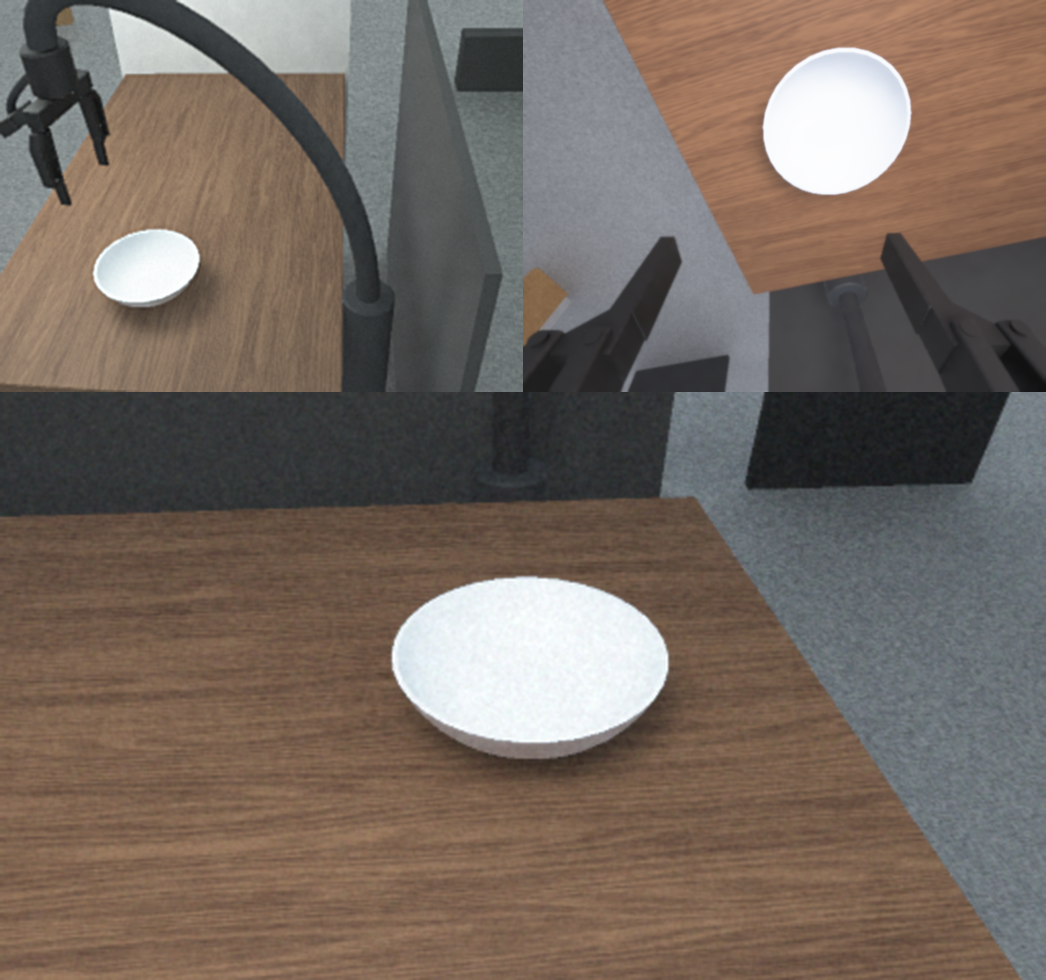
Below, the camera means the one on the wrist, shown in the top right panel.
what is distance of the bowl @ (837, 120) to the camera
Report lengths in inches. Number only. 14.3
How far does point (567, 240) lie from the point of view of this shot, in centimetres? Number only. 135.8
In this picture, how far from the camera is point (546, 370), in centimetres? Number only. 6.8
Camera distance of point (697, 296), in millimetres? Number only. 1650
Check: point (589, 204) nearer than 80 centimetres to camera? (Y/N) N.
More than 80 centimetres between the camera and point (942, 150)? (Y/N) N.
